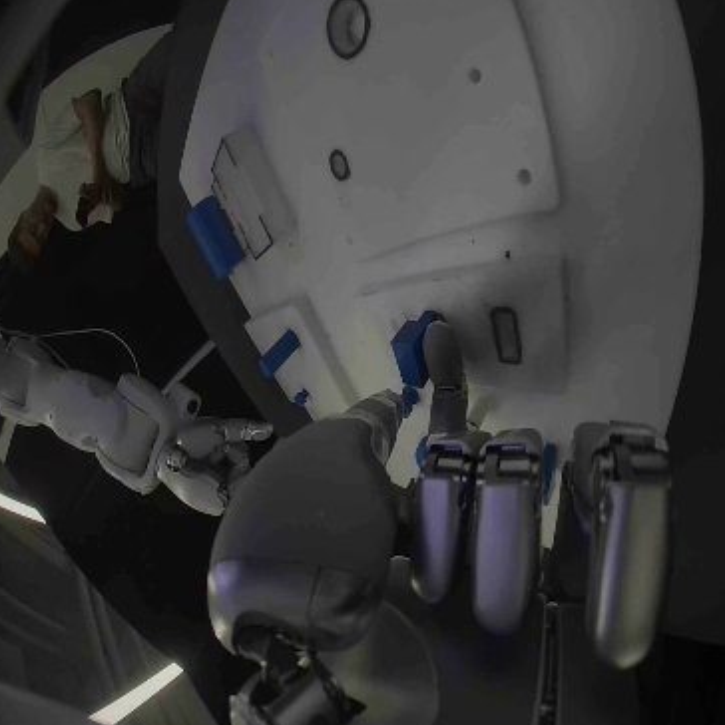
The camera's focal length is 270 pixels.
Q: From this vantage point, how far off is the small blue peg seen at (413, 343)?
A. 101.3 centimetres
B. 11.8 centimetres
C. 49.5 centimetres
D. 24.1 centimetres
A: B
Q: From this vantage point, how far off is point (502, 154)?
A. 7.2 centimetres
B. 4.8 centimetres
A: A
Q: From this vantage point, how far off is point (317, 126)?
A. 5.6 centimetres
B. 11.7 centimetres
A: B
